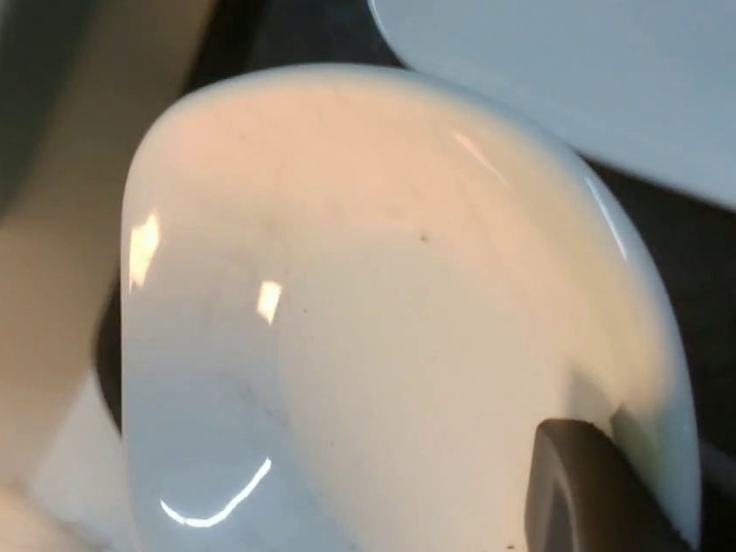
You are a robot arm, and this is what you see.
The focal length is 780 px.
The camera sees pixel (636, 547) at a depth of 0.09 metres.
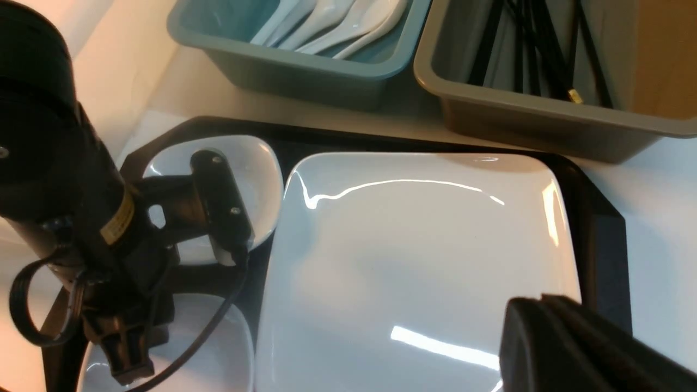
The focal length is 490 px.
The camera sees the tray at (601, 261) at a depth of 0.38 metres.
